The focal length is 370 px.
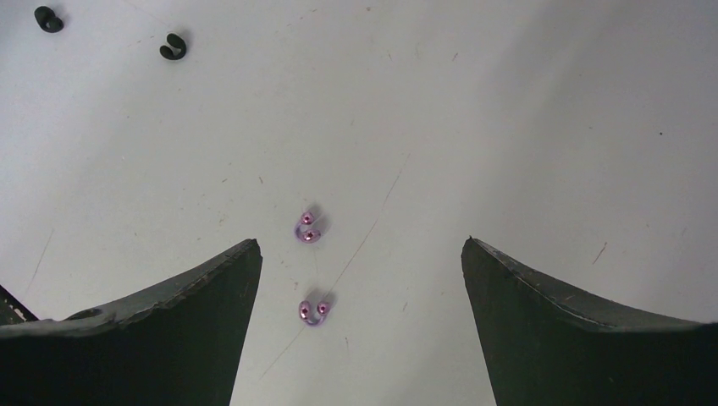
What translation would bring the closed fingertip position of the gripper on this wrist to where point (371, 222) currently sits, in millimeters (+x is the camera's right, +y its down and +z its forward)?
(9, 1, 206)

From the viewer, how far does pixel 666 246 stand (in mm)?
343

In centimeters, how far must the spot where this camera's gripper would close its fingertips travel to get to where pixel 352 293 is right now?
21.0

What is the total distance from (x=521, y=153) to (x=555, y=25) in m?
0.14

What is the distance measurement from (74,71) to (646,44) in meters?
0.60

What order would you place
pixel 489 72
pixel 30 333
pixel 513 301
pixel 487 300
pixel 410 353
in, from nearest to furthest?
pixel 30 333
pixel 513 301
pixel 487 300
pixel 410 353
pixel 489 72

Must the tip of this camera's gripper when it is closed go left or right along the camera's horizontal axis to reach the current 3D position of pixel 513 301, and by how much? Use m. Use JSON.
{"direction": "right", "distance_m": 0.042}

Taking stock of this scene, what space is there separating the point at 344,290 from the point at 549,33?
0.34m

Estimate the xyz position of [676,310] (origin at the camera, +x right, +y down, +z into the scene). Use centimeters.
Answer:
(29.3, 9.9, 33.6)

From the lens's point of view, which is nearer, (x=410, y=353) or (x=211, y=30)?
(x=410, y=353)

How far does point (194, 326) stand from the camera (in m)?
0.09

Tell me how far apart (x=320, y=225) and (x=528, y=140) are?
0.22 metres

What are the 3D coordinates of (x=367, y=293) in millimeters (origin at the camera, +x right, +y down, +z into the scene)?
(5, 84, 347)

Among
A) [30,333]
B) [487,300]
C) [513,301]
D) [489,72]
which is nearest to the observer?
[30,333]

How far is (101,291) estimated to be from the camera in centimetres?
35.6

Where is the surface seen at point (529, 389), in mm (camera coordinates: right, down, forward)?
(42, 46, 91)

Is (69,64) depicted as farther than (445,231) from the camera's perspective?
Yes

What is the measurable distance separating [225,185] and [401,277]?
0.644 feet

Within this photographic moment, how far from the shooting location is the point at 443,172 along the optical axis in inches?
14.12

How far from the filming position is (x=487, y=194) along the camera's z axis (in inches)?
13.96

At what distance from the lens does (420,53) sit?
37.5cm

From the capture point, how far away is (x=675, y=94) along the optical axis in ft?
1.18

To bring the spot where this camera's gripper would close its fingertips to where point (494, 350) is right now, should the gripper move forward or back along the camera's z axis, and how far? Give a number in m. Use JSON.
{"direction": "back", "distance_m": 0.035}

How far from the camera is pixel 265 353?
0.34 m

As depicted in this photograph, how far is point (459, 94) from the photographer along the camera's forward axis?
1.207ft

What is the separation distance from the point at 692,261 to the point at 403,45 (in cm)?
34.9

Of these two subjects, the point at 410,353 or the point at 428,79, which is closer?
the point at 410,353
